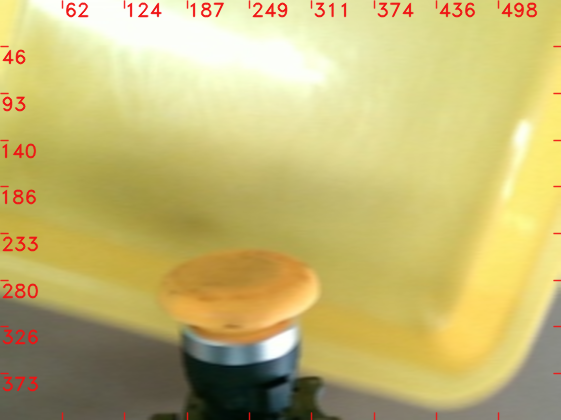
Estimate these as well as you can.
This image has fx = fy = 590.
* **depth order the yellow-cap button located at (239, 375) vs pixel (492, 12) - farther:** pixel (492, 12)
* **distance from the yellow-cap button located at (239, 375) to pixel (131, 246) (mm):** 121
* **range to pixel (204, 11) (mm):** 233
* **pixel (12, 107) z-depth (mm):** 228
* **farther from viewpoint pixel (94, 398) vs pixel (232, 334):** pixel (94, 398)
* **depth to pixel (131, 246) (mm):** 245
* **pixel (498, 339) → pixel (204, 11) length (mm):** 187
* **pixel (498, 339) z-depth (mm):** 255
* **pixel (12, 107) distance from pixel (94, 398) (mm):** 128
